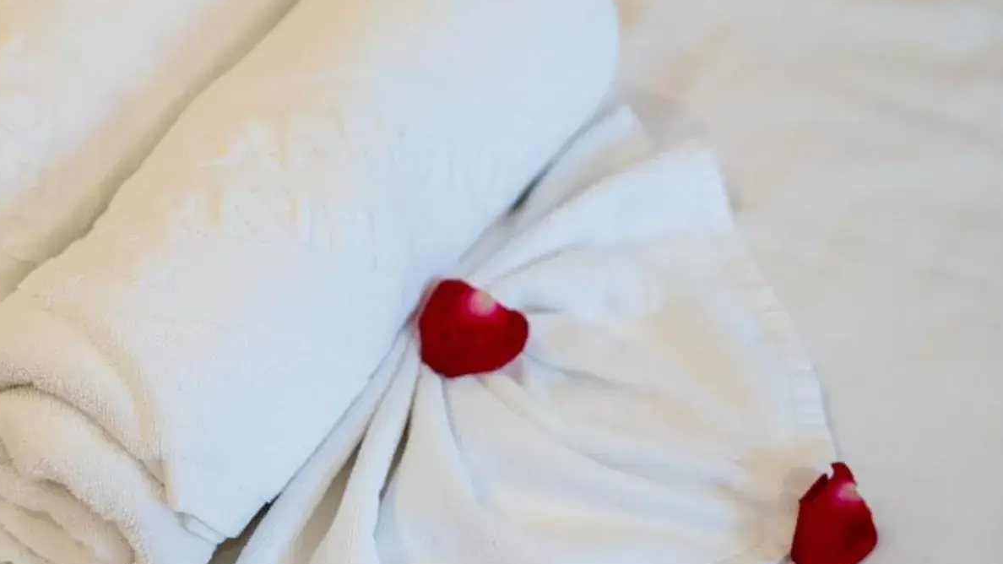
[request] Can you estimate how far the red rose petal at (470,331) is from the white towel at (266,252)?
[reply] approximately 0.100 meters
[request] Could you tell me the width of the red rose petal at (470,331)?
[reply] approximately 0.045 meters
